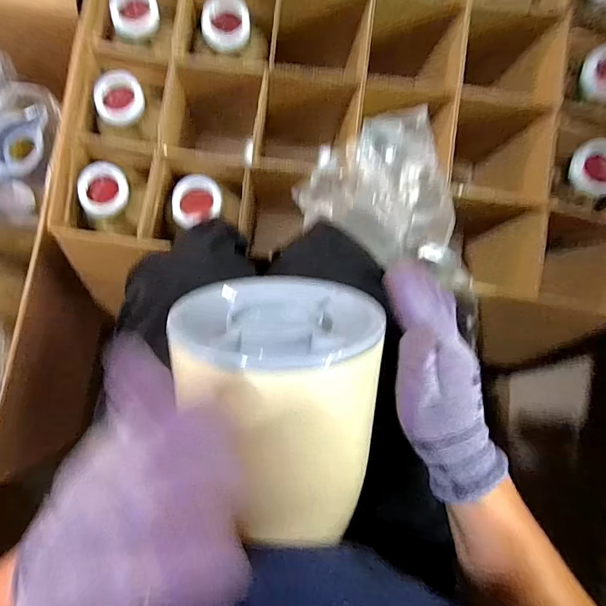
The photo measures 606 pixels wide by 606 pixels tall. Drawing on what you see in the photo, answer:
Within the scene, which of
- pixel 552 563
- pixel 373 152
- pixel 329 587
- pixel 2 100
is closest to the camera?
pixel 329 587

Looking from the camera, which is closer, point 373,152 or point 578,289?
point 373,152

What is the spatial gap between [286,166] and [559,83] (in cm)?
33.4

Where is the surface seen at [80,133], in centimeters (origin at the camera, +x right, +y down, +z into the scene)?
(-29.0, -22.0, 48.5)

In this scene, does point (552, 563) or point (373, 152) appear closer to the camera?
point (552, 563)

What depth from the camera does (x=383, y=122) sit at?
0.423 meters

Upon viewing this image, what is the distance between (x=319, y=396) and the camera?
0.241 meters

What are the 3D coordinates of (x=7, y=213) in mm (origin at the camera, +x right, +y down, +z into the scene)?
(-454, -138, 564)

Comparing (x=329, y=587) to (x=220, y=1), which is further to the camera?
(x=220, y=1)

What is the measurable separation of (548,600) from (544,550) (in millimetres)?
30

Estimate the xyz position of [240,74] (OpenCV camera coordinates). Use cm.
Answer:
(-9.3, -32.6, 55.6)

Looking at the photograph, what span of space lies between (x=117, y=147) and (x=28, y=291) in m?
0.223

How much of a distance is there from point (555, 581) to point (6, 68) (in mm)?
868

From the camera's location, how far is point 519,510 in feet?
1.073

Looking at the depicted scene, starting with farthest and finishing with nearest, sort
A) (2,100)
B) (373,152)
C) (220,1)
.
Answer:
1. (2,100)
2. (220,1)
3. (373,152)

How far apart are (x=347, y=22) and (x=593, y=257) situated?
456mm

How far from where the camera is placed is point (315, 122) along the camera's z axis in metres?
0.638

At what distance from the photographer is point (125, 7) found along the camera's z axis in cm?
46.6

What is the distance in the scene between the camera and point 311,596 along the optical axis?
9.38 inches

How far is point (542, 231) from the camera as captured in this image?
51.1 cm

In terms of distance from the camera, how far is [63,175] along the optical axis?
476 millimetres

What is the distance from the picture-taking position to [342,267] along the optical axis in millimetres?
369
